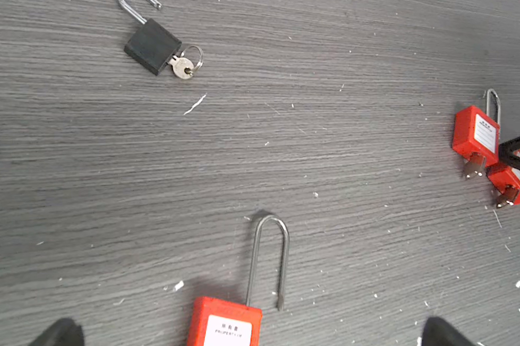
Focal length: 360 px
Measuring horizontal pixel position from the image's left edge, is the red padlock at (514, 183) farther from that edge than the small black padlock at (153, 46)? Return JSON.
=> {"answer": "yes"}
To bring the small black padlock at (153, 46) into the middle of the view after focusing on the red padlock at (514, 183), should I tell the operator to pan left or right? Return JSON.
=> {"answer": "left"}
